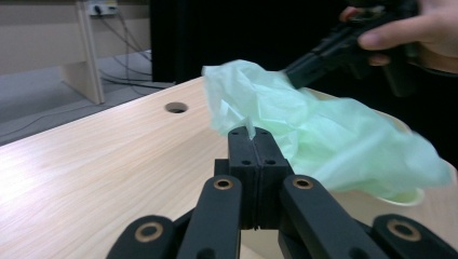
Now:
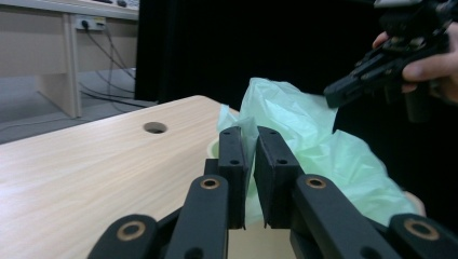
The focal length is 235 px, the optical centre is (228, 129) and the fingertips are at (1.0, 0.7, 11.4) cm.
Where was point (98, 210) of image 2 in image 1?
[132, 188]
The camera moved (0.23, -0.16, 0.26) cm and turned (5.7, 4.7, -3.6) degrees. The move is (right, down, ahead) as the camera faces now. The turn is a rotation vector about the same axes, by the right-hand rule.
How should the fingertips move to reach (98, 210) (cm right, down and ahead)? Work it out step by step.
Same point in image 1: (132, 188)
Lens distortion: small
Corrected for the turn = (132, 188) rotated by (-5.7, -4.7, 3.6) degrees = (101, 209)
Shift in x = 101 - 98 = 3 px, too small to triangulate
Depth by eye ~ 29.3 cm
Right of the camera = (x - centre x) * depth / focal length = (98 - 228) * 29.3 / 235 = -16.2 cm
Down from the camera = (y - centre y) * depth / focal length = (210 - 129) * 29.3 / 235 = 10.1 cm
From the fingertips = (right, down, depth) - fingertips = (-16.2, 10.1, 29.3) - (1.0, 0.7, 11.4) = (-17.2, 9.4, 17.9) cm
Between the fingers? no
